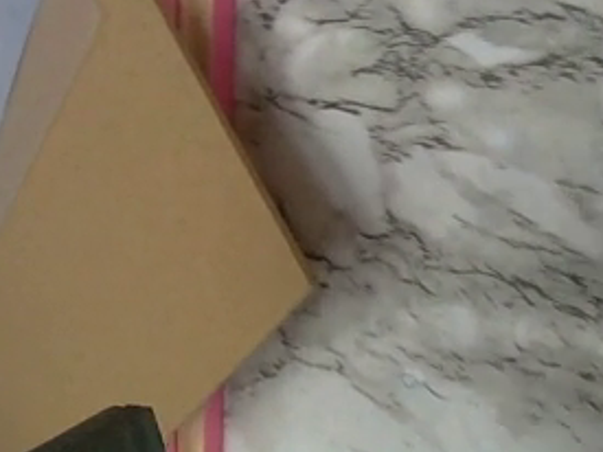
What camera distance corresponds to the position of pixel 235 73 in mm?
239

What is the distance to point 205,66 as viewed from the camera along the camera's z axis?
0.781ft

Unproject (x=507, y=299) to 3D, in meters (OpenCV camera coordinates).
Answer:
(0.046, 0.016, 0.189)

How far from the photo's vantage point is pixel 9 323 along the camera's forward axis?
13.91 inches

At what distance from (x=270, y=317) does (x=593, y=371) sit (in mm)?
85

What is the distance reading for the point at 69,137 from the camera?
0.950 feet

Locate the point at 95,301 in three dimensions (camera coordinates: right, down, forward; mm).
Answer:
(-67, 26, 297)

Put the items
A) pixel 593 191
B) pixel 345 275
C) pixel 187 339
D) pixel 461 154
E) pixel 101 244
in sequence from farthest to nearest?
pixel 101 244 → pixel 187 339 → pixel 345 275 → pixel 461 154 → pixel 593 191

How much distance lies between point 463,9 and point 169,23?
0.079m

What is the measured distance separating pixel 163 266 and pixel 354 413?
2.79 inches

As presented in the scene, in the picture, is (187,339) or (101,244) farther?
(101,244)

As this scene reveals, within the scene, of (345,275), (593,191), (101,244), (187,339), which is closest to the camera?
(593,191)

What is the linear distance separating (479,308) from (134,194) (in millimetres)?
114

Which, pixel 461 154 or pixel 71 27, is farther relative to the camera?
pixel 71 27

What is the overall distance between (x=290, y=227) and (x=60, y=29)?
0.101 m

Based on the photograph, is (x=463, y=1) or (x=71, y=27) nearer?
(x=463, y=1)

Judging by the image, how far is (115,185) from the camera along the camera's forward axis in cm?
26.9

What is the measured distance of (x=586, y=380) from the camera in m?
0.178

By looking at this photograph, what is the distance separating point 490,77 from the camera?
0.597 ft

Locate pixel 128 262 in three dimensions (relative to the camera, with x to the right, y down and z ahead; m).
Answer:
(-0.052, 0.012, 0.274)

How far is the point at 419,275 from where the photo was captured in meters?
0.206

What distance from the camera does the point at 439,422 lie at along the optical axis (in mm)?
211

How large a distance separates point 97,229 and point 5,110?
0.067m
